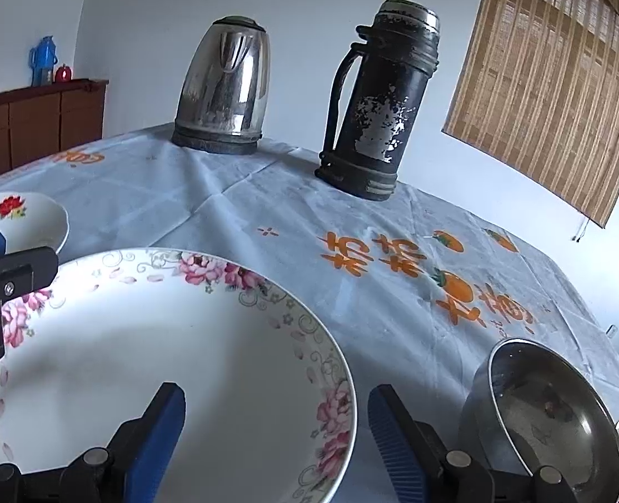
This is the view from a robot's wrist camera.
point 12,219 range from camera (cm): 20.9
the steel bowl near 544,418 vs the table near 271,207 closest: steel bowl
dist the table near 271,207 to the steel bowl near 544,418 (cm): 33.7
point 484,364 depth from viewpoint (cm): 15.6
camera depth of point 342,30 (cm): 150.4
